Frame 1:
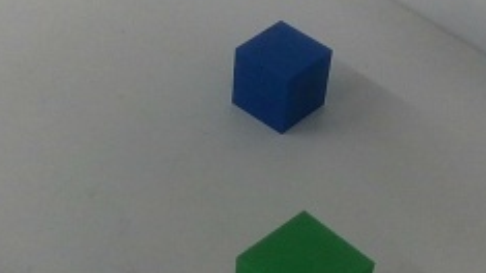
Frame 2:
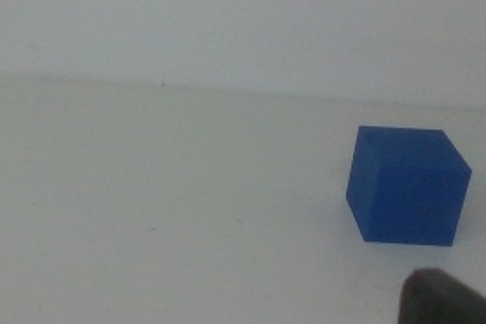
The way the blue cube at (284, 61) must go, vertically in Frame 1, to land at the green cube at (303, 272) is down.
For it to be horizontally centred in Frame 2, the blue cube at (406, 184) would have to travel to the left.
